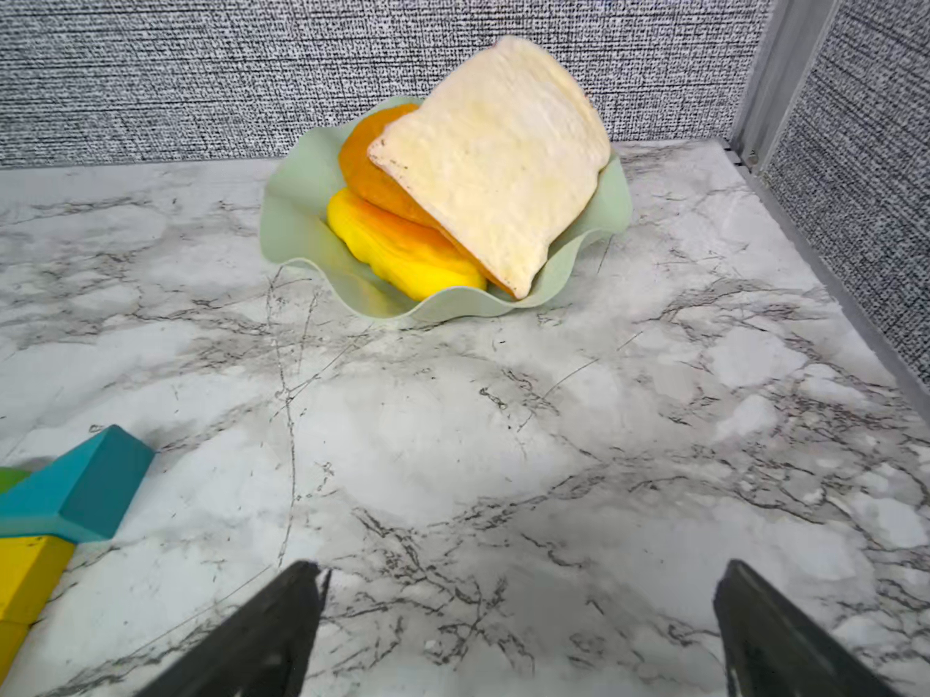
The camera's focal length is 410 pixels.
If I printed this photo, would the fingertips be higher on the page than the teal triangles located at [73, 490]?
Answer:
No.
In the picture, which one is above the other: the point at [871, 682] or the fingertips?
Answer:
The fingertips appear above the point at [871, 682] in the picture.
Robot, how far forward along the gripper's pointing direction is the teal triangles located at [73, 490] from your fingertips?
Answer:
6.9 cm from the fingertips.
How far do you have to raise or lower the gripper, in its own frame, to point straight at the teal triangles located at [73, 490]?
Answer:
You'd move 3.8 cm down.
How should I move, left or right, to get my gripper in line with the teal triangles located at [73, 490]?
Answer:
For the teal triangles located at [73, 490], it's left.
